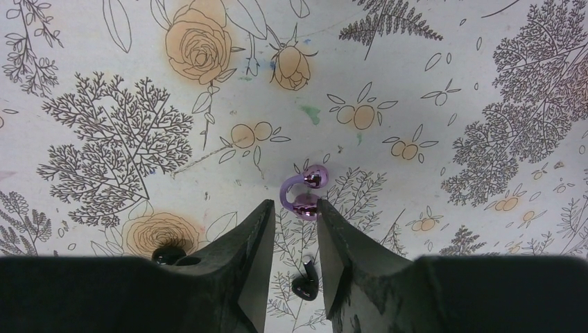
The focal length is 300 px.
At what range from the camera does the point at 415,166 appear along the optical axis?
0.568ft

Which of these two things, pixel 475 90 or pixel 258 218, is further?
pixel 475 90

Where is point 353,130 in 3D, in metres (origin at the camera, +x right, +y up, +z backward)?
(0.029, 0.020, -0.154)

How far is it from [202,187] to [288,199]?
0.046 meters

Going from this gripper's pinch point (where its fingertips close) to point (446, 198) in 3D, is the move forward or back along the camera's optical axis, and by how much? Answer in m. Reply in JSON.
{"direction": "forward", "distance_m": 0.041}

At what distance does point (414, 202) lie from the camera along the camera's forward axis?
18.6 centimetres

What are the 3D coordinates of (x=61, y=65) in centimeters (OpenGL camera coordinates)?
(-9.3, 4.1, -11.7)

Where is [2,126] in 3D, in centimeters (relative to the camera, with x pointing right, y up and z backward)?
(-12.4, 1.8, -12.5)

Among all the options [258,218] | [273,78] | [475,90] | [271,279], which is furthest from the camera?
[271,279]

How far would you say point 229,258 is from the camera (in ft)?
0.252

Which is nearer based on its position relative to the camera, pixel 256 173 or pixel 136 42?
pixel 136 42

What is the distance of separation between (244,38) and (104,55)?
2.20 inches

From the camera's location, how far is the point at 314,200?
0.166 m

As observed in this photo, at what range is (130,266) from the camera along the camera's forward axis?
0.033m

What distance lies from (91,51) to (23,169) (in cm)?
6.6

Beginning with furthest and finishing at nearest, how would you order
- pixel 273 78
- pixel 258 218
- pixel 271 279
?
pixel 271 279, pixel 273 78, pixel 258 218

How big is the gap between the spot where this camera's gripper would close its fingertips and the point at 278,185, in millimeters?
19

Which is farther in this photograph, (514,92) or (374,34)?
(514,92)

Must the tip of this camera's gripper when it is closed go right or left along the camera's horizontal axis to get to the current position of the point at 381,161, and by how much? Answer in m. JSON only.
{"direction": "right", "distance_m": 0.048}

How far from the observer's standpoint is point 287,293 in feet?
0.685

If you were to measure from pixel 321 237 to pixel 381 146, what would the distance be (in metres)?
0.061

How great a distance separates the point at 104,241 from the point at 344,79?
152 millimetres

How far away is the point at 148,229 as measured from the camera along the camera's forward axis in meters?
0.163

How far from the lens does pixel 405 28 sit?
0.133 metres

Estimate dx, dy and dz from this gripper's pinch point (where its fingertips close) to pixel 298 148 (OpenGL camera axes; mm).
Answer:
(2, 29, -5)

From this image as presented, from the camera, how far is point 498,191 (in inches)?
7.66

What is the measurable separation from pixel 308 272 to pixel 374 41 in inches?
5.56
